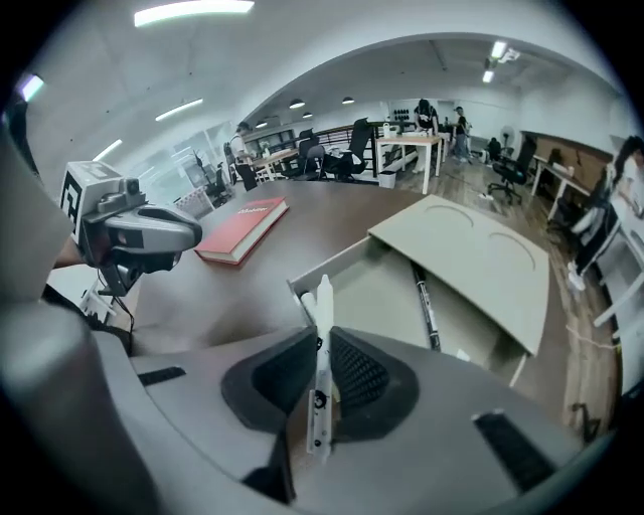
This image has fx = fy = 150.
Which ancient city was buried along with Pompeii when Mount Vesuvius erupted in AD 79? Herculaneum was also buried by the eruption.
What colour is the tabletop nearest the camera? Dark brown
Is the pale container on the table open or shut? It is open, with its lid folded back.
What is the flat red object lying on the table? It is a hardcover book.
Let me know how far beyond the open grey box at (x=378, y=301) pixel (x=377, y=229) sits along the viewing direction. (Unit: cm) About 3.1 centimetres further away.
